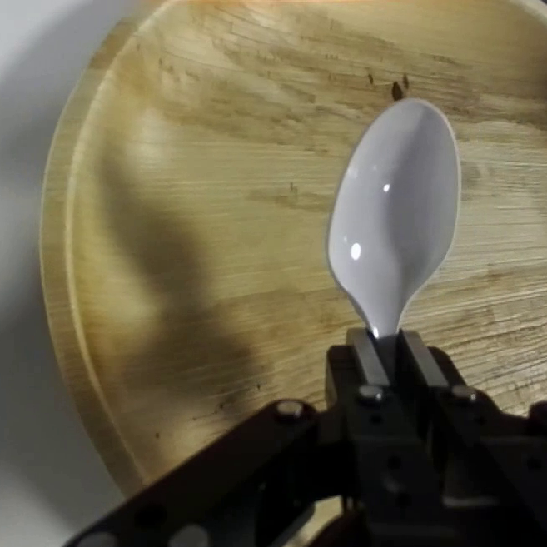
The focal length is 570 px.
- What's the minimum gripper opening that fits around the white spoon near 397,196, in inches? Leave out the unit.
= 1.5
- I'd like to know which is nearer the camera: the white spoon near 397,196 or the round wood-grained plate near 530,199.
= white spoon
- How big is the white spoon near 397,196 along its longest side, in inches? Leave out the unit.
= 2.5
